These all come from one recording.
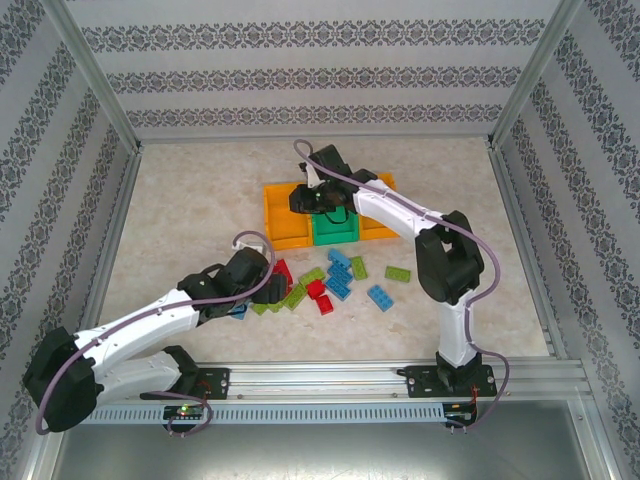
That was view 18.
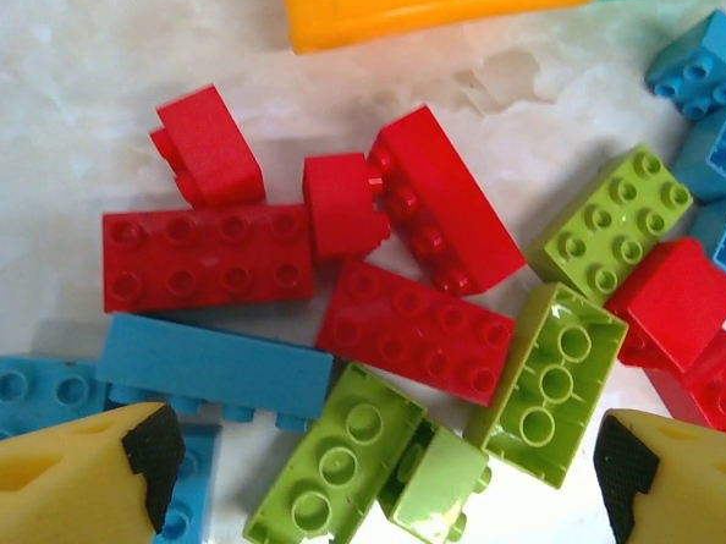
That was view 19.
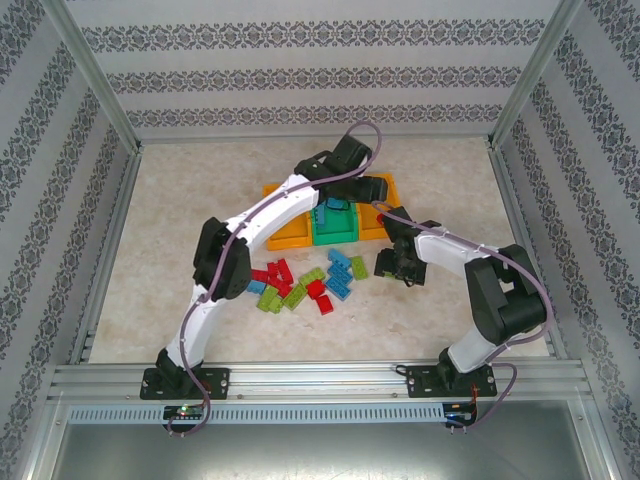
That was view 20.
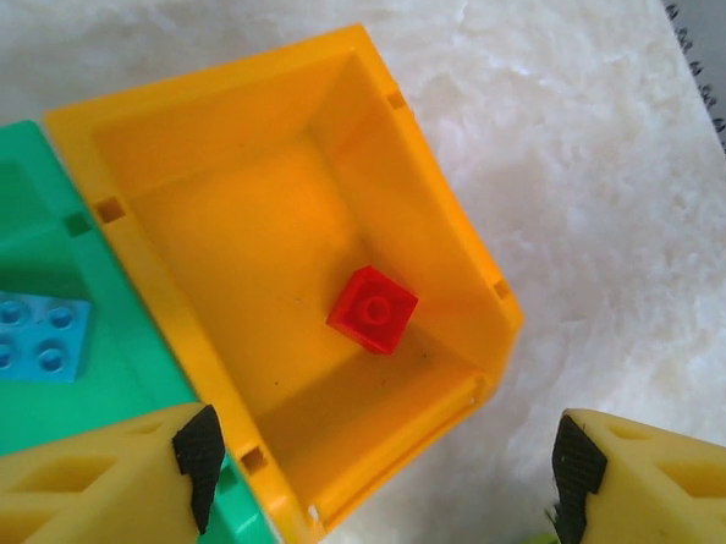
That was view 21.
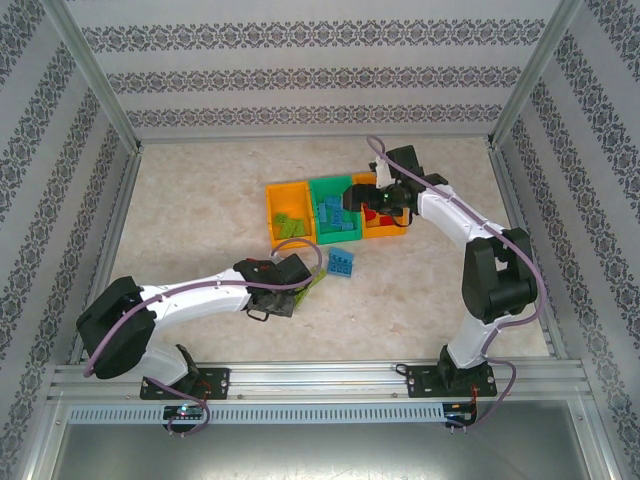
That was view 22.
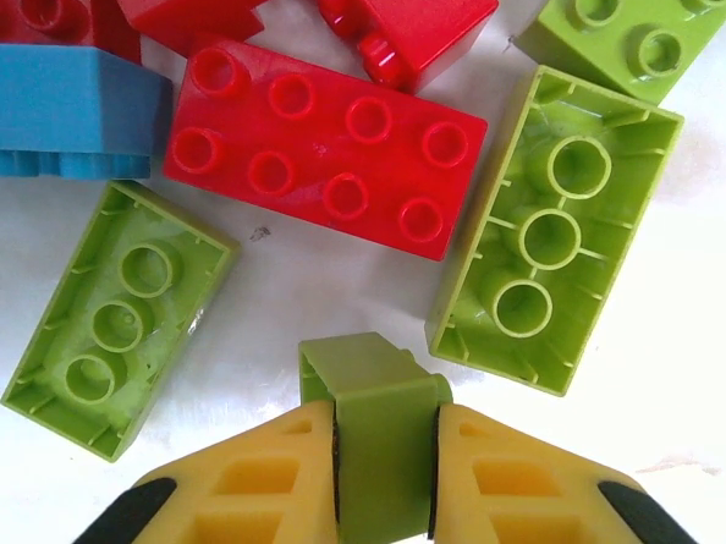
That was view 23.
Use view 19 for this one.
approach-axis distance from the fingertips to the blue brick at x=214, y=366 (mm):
40
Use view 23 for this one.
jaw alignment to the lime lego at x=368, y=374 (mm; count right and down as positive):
[-3, -14]
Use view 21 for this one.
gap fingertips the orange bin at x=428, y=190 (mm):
122
